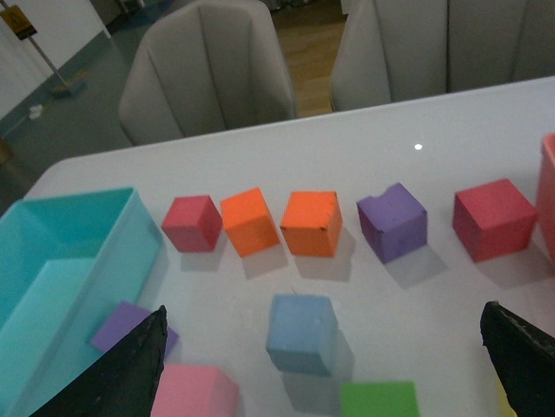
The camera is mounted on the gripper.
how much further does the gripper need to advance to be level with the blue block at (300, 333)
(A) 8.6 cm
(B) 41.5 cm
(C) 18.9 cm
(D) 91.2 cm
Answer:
C
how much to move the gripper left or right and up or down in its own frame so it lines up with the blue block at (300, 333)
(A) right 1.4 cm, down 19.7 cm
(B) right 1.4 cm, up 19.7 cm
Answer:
A
